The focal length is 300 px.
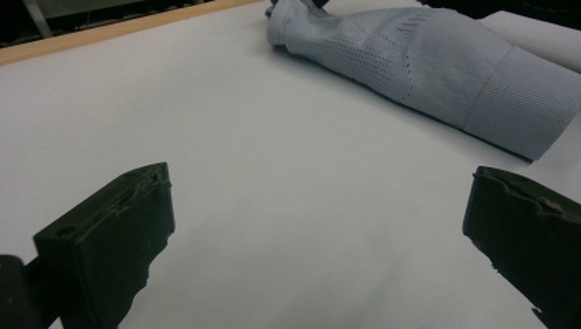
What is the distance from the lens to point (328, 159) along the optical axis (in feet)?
0.70

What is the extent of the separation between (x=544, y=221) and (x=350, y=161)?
5.88 inches

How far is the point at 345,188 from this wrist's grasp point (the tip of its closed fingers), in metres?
0.09

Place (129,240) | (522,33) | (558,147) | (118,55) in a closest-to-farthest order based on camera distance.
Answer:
1. (129,240)
2. (558,147)
3. (118,55)
4. (522,33)

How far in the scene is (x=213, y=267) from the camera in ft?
0.50

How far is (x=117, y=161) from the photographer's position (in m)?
0.20

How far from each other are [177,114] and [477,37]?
248mm

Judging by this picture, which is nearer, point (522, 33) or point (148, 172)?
point (148, 172)

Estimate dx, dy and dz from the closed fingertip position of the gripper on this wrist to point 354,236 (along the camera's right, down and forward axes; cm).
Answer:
(2.6, 3.5, 5.7)

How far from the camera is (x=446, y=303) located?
5.68 inches

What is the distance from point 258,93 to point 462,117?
0.17 meters

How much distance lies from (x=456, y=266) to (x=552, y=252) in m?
0.11

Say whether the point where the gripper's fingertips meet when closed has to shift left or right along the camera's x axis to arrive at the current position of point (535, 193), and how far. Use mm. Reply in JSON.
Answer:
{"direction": "right", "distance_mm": 48}

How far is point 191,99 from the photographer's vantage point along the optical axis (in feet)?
0.85

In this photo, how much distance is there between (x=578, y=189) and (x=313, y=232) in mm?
190

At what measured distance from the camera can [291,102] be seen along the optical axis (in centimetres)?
26.3

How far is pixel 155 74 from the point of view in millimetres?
285

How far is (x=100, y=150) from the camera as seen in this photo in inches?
8.27

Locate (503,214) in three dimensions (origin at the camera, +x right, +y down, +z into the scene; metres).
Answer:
(0.055, 0.013, 0.075)

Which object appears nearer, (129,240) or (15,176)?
(129,240)

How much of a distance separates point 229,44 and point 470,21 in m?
0.24

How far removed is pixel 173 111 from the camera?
0.24m

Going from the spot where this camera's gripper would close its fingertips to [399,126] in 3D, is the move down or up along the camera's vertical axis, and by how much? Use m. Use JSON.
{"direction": "up", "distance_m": 0.037}

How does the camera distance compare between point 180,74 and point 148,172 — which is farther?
point 180,74

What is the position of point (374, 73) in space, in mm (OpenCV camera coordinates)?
(76, -81, 263)

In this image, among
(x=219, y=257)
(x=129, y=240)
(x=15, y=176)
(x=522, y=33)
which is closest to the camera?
(x=129, y=240)

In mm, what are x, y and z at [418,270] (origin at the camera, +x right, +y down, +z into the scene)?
(68, 56, 156)
